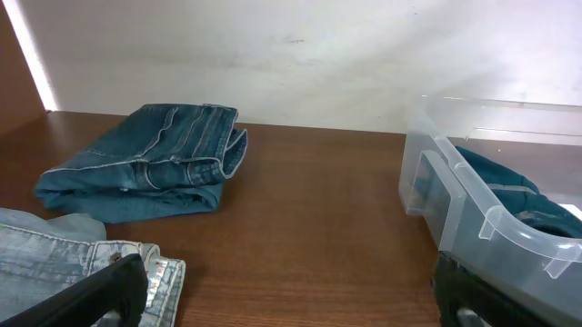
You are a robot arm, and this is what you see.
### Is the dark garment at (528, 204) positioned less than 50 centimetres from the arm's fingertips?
yes

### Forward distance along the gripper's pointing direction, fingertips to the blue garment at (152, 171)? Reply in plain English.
The approach-axis offset between the TCP and the blue garment at (152, 171) is 23.6 centimetres.

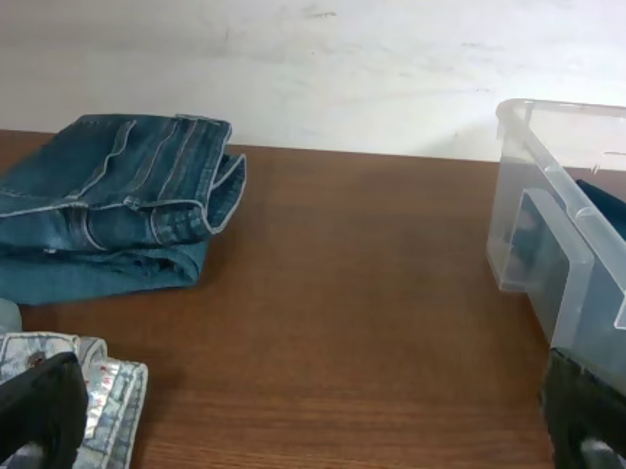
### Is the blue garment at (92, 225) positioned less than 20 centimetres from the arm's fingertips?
no

